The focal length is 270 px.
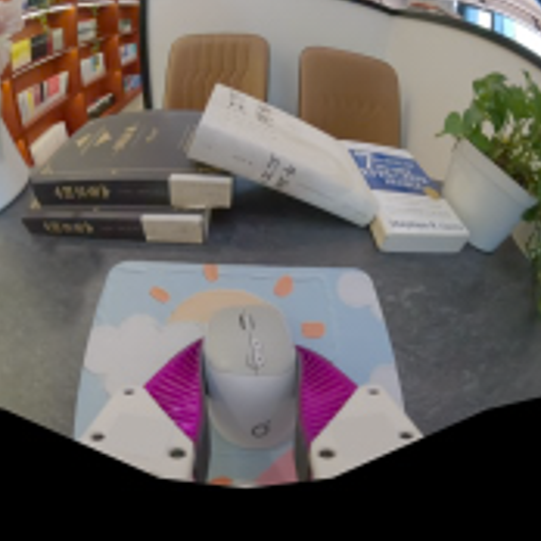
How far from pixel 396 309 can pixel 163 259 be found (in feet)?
0.749

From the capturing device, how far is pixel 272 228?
0.942ft

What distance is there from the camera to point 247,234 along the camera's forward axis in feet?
0.912

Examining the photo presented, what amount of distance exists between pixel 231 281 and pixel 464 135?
11.53 inches

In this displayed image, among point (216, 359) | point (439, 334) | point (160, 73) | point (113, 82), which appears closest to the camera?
point (216, 359)

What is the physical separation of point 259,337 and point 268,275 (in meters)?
0.114

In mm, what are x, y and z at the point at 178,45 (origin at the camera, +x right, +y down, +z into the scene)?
(-335, -857, 726)

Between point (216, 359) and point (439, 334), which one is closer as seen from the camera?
point (216, 359)

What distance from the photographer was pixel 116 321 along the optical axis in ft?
0.649

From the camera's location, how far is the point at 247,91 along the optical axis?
2.937 feet

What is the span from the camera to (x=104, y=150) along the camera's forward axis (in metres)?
0.239

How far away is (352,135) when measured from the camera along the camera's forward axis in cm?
82.0

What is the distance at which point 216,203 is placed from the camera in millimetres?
248

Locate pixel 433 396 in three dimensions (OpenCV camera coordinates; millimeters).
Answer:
(147, 116, 187)

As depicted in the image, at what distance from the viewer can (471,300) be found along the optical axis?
256mm

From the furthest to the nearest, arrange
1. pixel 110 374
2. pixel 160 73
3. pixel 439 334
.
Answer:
pixel 160 73, pixel 439 334, pixel 110 374

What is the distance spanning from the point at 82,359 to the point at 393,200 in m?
0.363

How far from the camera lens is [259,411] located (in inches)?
5.05

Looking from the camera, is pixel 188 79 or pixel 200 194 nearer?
pixel 200 194

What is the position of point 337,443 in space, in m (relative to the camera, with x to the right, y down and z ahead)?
(0.023, 0.057, 0.073)

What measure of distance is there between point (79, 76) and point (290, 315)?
237.5 cm

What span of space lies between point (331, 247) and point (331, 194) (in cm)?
5.5

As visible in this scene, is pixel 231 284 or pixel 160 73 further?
pixel 160 73
